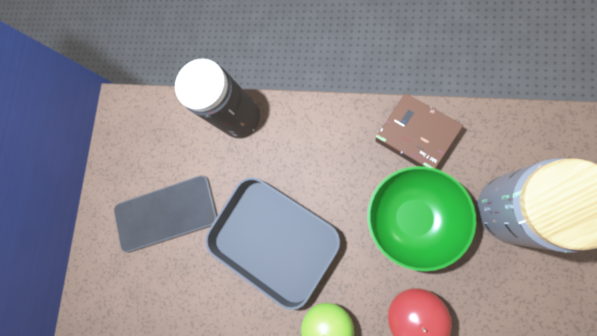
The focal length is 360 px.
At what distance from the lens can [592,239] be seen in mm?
310

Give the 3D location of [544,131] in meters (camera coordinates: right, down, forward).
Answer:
(0.317, -0.047, 0.459)

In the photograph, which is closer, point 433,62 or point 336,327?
point 336,327

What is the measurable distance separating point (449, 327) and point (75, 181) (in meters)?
0.568

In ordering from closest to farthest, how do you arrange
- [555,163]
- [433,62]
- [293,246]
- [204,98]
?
[555,163], [204,98], [293,246], [433,62]

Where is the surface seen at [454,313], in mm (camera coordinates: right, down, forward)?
(196, 183, 447)

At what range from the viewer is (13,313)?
1.565 feet

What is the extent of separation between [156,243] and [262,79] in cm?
85.5

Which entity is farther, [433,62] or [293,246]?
[433,62]

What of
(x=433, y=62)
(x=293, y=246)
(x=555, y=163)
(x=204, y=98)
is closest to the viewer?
(x=555, y=163)

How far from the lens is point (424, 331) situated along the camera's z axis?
1.251 feet

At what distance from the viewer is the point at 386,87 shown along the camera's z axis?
118.1 cm

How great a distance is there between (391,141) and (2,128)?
1.615ft

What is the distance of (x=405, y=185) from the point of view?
1.529ft

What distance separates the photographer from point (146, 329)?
519mm

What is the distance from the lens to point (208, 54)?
1324mm

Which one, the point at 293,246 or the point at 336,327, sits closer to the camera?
the point at 336,327

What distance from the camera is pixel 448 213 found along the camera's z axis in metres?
0.455

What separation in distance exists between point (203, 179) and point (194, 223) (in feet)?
0.219

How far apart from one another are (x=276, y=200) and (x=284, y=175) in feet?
0.126

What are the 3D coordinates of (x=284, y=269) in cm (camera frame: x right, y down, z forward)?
(-1.9, 14.0, 49.2)

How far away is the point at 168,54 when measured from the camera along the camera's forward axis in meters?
1.356

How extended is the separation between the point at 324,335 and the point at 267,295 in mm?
91
